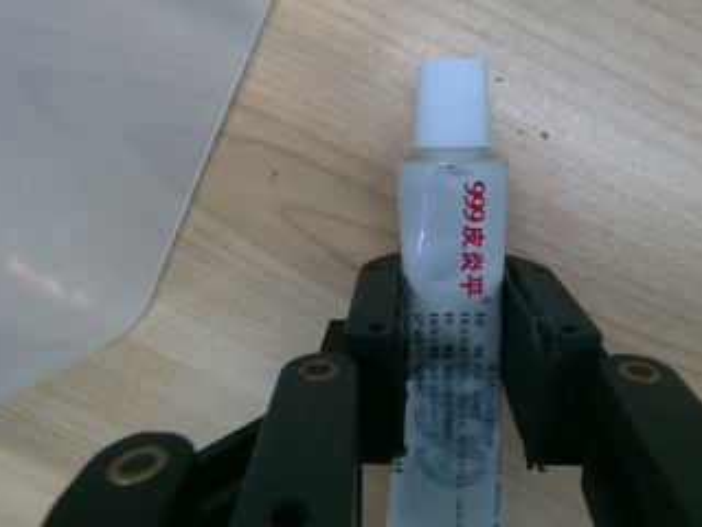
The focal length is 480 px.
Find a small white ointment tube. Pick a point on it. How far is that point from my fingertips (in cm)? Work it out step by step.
Where the fingertips would meet: at (449, 290), depth ~ 11.2 cm
Small white ointment tube: at (450, 306), depth ~ 8.2 cm
Forward = object depth - fingertip depth = 8.2 - 11.2 = -3.0 cm
Right of the fingertips ~ -0.2 cm
Down from the fingertips ~ 0.1 cm
Straight-line distance = sqrt(forward**2 + right**2 + down**2) = sqrt((-3.0)**2 + (-0.2)**2 + 0.1**2) = 3.0 cm
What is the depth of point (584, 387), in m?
0.071
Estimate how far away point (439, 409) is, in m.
0.084
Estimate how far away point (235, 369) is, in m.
0.118
